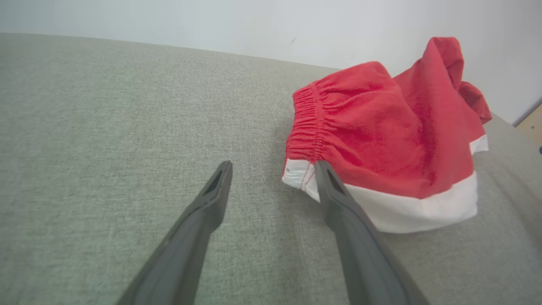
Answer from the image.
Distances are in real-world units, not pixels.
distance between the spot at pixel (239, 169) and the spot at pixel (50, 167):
118 millimeters
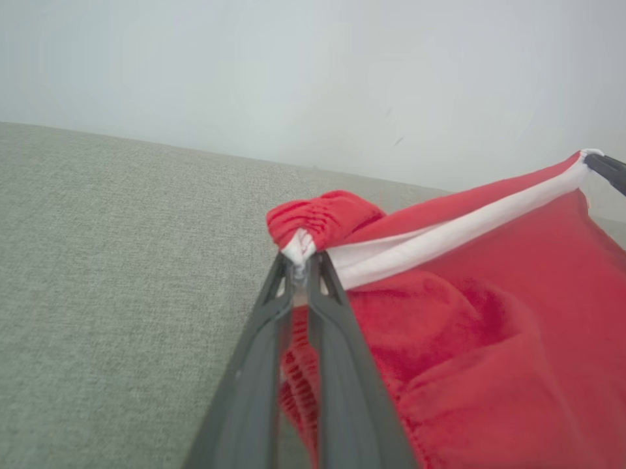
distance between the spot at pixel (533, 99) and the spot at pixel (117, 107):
611 millimeters
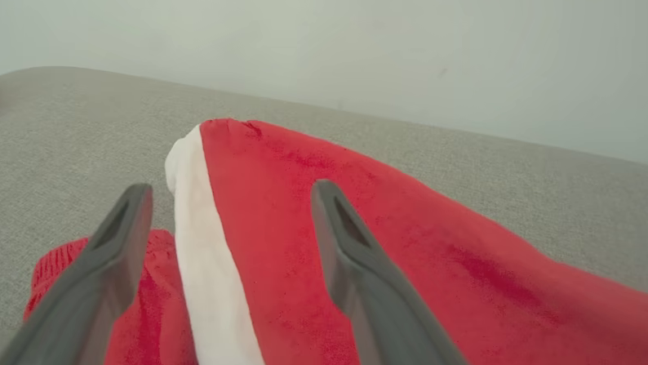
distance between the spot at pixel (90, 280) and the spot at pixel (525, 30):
504 millimeters
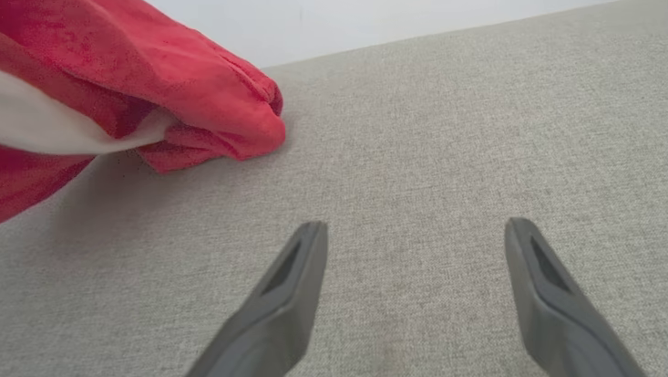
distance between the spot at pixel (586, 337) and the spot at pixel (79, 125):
226 millimeters
